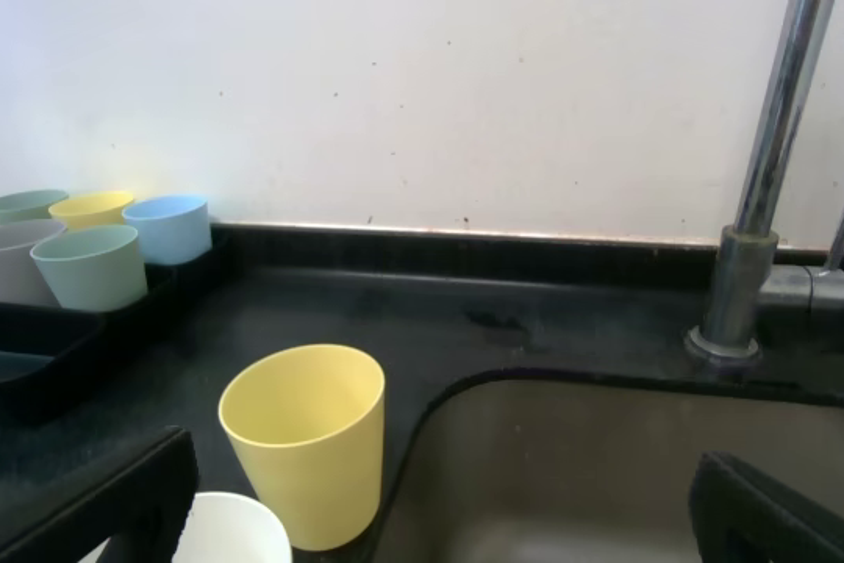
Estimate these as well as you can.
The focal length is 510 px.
For the fingers to line up with the low black rectangular tray located at <58, 366>, the hand should shift 27.0cm to the left.
The side of the gripper that the yellow cup located at <300, 404> is on is the left.
The approach depth from the fingertips to the tap located at <752, 283> is about 25.9cm.
For alignment with the tap located at <752, 283>, the direction of travel is right.
The approach-axis offset between the TCP and the yellow cup located at <300, 404> is 14.5cm.
The camera is separated from the low black rectangular tray located at <58, 366> by 35.1cm.
